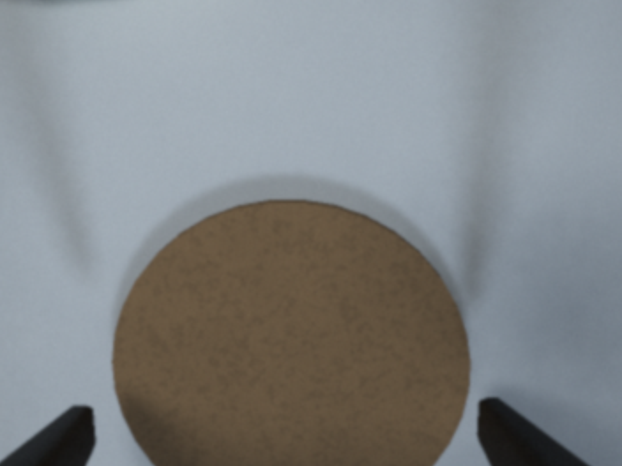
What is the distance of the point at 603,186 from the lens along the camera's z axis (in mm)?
150

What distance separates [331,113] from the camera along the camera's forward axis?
145 millimetres

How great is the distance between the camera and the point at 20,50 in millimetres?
140

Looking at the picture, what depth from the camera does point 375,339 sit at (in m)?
0.159

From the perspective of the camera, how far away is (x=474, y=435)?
0.172m

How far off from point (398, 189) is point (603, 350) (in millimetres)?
75

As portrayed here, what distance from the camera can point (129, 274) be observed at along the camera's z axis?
0.519 feet

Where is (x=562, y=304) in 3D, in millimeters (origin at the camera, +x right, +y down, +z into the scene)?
(69, 19, 160)

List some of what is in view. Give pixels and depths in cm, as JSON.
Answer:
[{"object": "coaster", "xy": [290, 362], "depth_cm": 16.1}]

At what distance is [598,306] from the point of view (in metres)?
0.160

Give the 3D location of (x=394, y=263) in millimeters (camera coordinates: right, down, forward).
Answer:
(22, 8, 152)

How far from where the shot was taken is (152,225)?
0.154 m
